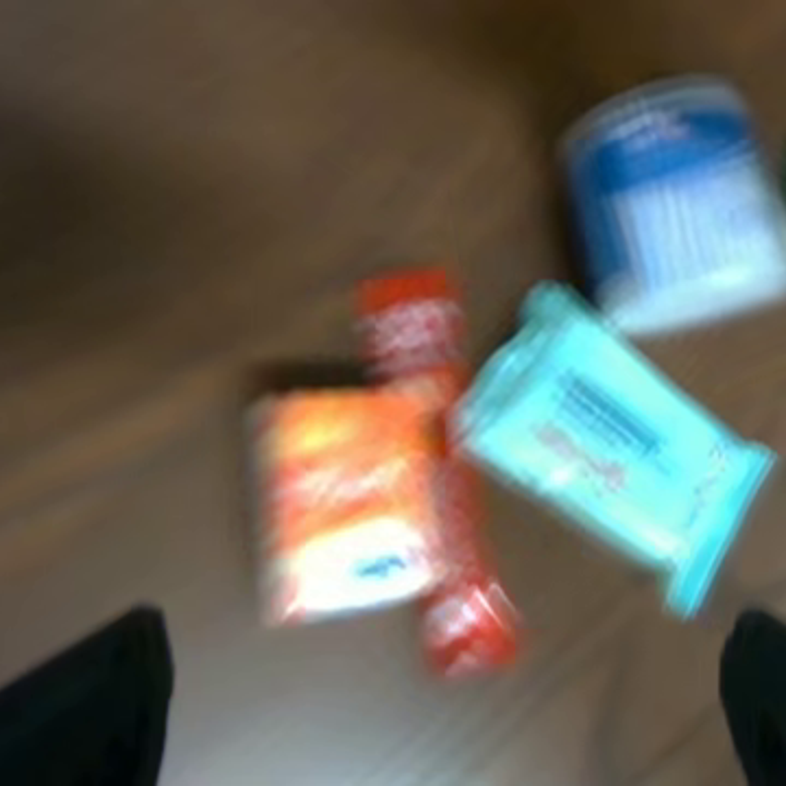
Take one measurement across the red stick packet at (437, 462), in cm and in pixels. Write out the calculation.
Actual span ≈ 16.1 cm
Edges: (404, 274), (475, 672)
Span in the image = √((475 - 404)² + (672 - 274)²) = 404 px
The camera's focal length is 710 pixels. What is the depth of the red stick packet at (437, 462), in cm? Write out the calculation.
Depth = focal length × actual span / span in the image = 710 × 16.1 / 404 = 28.3 cm
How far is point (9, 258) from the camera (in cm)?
24.5
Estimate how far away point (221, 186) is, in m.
0.276
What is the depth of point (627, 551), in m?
0.312
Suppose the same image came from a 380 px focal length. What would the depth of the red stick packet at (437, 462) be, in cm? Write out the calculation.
Depth = focal length × actual span / span in the image = 380 × 16.1 / 404 = 15.1 cm
